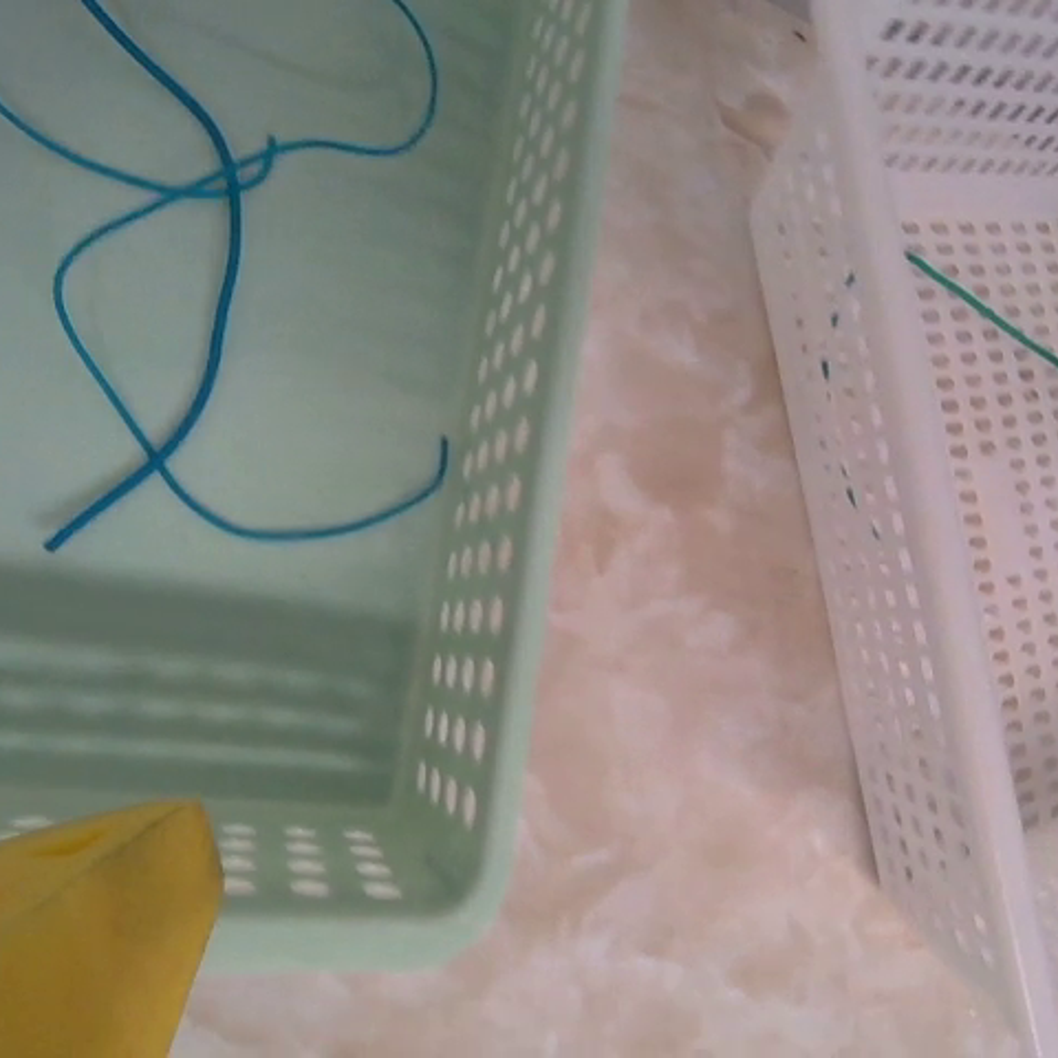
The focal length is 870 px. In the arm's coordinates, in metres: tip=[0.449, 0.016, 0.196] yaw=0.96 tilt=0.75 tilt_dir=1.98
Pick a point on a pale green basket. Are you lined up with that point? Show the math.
Pale green basket: pixel (512, 664)
Going straight down, the gripper lands at: (373, 742)
Offset right in the image ≈ 0.016 m
Offset up in the image ≈ 0.022 m
Image right, in the arm's axes = (cos(yaw), sin(yaw)) = (cos(0.96), sin(0.96)) = (0.574, 0.819)
Image up, in the arm's axes = (-sin(yaw), cos(yaw)) = (-0.819, 0.574)
Move = offset right × image right + offset up × image up = 0.016 × (0.574, 0.819) + 0.022 × (-0.819, 0.574) = (-0.009, 0.026) m
Goal = tip + move = (0.449, 0.016) + (-0.009, 0.026) = (0.440, 0.042) m
Length of the move = √((-0.009)² + 0.026²) = 0.028 m
Lined up (within 0.02 m)? 0.028 ≥ 0.02, so no
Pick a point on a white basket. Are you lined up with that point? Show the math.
White basket: pixel (876, 664)
Going straight down, the gripper lands at: (373, 742)
Offset right in the image ≈ 0.148 m
Offset up in the image ≈ 0.024 m
Image right, in the arm's axes = (cos(yaw), sin(yaw)) = (cos(0.96), sin(0.96)) = (0.574, 0.819)
Image up, in the arm's axes = (-sin(yaw), cos(yaw)) = (-0.819, 0.574)
Move = offset right × image right + offset up × image up = 0.148 × (0.574, 0.819) + 0.024 × (-0.819, 0.574) = (0.065, 0.135) m
Goal = tip + move = (0.449, 0.016) + (0.065, 0.135) = (0.514, 0.151) m
Length of the move = √(0.065² + 0.135²) = 0.150 m
Lined up (within 0.02 m)? 0.150 ≥ 0.02, so no
